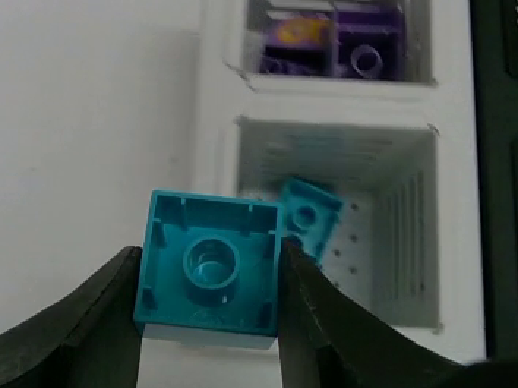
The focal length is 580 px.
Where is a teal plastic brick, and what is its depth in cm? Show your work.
Location: (209, 264)
Edges: (204, 328), (213, 197)
Size in pixels = √((213 − 204)² + (328 − 197)²) = 131 px
Actual size ≈ 3.0 cm
Distance = focal length × actual size ÷ size in pixels = 580 × 3.0 ÷ 131 = 13.3 cm
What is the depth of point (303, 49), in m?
0.30
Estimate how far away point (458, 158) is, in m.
0.21
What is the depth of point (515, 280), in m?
0.21
